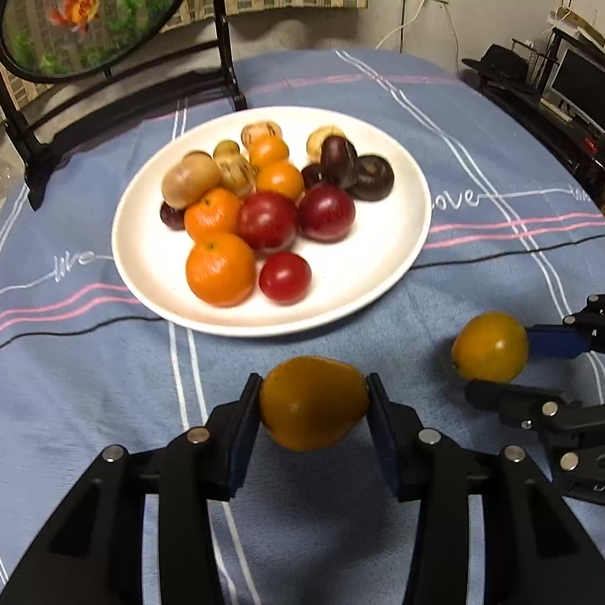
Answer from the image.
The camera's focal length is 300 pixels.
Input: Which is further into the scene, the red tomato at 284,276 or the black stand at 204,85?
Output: black stand
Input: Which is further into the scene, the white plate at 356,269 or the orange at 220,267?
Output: white plate
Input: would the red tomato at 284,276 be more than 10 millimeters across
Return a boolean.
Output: True
